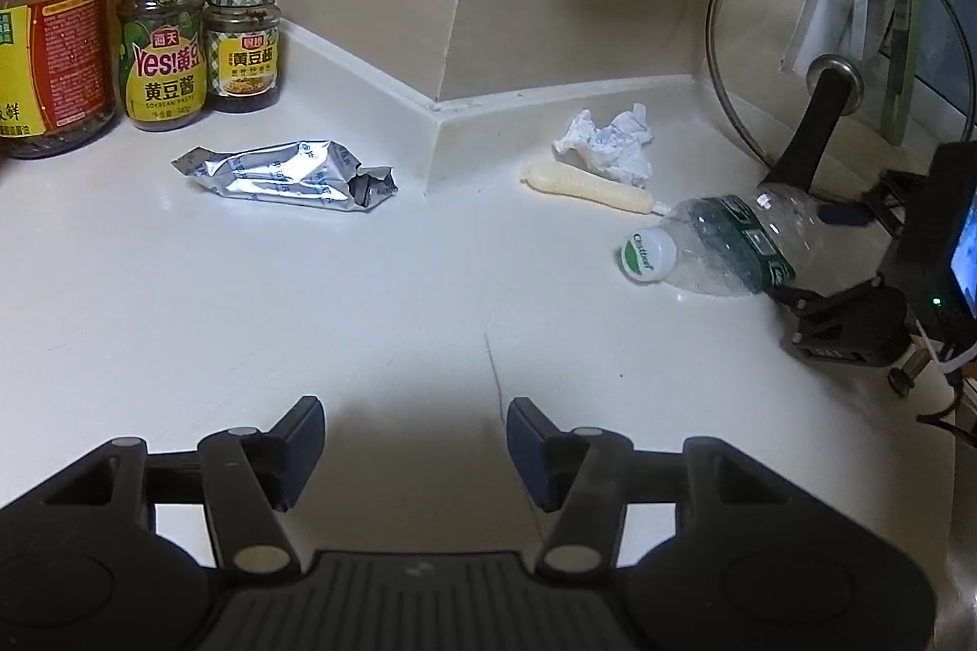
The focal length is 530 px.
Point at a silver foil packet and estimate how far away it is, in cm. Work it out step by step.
Pixel: (290, 175)
Endpoints: (281, 202), (288, 143)
Size in pixels = √((288 − 281)² + (202 − 143)²) = 59 px
Physical size ≈ 3.6 cm
Depth = focal length × physical size ÷ size in pixels = 530 × 3.6 ÷ 59 = 32.3 cm
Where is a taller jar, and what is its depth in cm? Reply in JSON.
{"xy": [162, 45], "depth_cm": 31.4}
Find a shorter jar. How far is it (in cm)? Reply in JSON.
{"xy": [241, 36], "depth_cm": 35.5}
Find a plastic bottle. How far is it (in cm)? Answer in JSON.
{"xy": [714, 244], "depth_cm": 34.7}
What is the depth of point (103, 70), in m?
0.32
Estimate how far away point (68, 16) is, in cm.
26.3
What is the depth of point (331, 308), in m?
0.26
